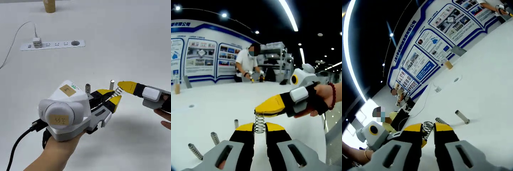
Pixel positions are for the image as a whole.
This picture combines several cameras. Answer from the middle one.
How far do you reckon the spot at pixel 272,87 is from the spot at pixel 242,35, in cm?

Close to 259.3cm.

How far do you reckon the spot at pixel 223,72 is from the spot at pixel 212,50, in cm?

Close to 79.7cm.

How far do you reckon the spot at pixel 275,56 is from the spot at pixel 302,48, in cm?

Close to 214.6cm.

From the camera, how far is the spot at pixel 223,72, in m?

About 2.228m.

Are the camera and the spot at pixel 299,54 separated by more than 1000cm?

No

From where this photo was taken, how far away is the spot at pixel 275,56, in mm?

3614mm or so.

